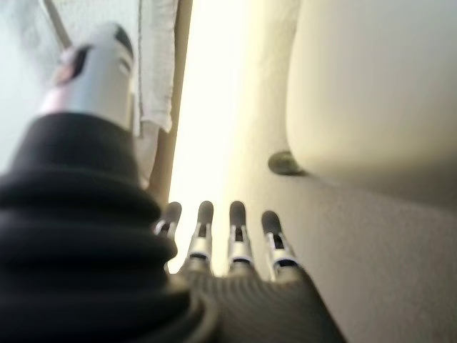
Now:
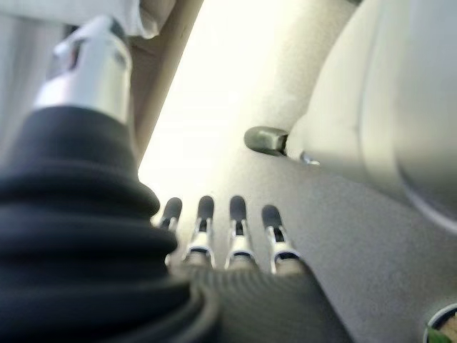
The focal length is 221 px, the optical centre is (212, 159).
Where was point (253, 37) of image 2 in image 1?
[218, 136]
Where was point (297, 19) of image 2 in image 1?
[246, 115]
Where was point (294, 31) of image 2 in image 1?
[247, 124]
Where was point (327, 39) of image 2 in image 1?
[273, 123]
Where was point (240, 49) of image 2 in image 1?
[212, 147]
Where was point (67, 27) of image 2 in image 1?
hidden
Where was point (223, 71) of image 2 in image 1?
[204, 166]
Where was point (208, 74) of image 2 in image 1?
[194, 172]
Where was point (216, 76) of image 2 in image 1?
[200, 171]
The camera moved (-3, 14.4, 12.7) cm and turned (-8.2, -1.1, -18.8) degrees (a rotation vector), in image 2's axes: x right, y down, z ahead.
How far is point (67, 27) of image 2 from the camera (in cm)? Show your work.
Same point in image 1: hidden, so can't triangulate
Depth by eye: about 42.4 cm
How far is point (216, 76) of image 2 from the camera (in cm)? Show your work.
Same point in image 1: (200, 171)
Lens distortion: small
With the camera's turn undone = (200, 171) rotated by (8.2, 1.1, 18.8) degrees = (206, 136)
Parallax in y = 136 - 76 = 60 px
Pixels from centre = 136 - 159 = -23 px
Depth = (focal length * move down - pixels from centre * move ahead) / parallax = (221 * 14.4 - (-23) * 12.7) / 60 = (3182.4 - (-292.1)) / 60 = 3474.5 / 60 = 57.9 cm
